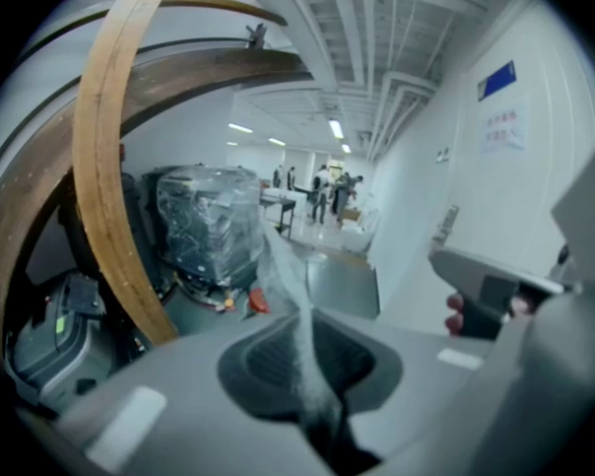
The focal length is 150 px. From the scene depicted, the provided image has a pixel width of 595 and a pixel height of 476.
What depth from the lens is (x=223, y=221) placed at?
34.82 inches

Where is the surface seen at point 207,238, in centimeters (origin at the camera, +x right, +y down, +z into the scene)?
(-56.8, 0.0, 86.2)

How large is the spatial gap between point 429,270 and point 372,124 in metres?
3.576

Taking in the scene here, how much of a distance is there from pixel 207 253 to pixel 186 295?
621mm

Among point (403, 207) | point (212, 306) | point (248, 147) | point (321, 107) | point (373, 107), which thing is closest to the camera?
point (212, 306)

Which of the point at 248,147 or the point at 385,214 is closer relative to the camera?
the point at 385,214

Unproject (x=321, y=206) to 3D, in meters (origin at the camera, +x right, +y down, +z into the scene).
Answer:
(0.656, -0.864, 3.974)

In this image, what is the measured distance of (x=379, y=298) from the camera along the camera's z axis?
1.348m

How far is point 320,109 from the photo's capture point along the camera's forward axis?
2.348 m

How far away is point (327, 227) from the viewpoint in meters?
3.972

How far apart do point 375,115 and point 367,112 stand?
0.179 m

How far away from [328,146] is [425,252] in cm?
475.8

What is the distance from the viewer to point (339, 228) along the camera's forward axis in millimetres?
4016

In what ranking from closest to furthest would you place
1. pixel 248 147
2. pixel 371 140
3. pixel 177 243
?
pixel 177 243 → pixel 371 140 → pixel 248 147

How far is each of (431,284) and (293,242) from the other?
78.33 inches

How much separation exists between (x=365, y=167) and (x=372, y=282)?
14.213 feet

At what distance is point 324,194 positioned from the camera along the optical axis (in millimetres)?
3875

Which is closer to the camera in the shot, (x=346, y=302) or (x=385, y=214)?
(x=346, y=302)

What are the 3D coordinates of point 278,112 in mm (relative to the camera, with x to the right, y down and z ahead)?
(-494, -3074, 3008)

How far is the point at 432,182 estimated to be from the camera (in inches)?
32.56

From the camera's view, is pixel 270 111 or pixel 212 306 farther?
pixel 270 111

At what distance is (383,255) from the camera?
1706 mm

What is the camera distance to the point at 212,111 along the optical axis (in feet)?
5.048
